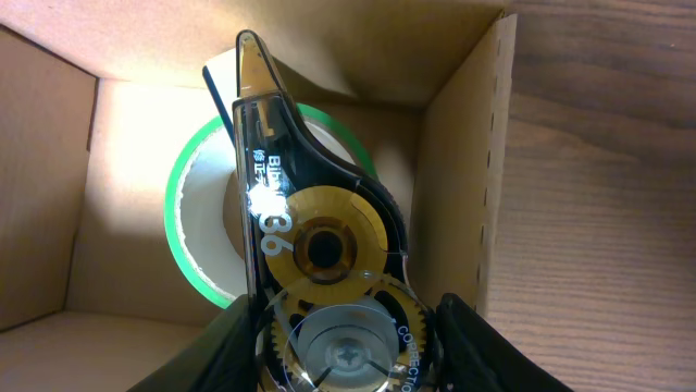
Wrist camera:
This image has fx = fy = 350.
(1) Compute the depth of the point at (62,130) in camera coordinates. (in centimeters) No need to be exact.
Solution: Around 17 centimeters.
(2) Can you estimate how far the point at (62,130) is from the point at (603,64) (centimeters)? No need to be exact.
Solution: Around 29 centimeters.
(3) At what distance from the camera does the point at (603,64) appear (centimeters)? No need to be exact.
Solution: Around 20 centimeters.
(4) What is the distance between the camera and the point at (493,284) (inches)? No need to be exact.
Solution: Around 8 inches.
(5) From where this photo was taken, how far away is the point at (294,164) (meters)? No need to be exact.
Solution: Around 0.08 meters.
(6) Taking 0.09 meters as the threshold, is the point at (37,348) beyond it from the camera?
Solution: Yes.
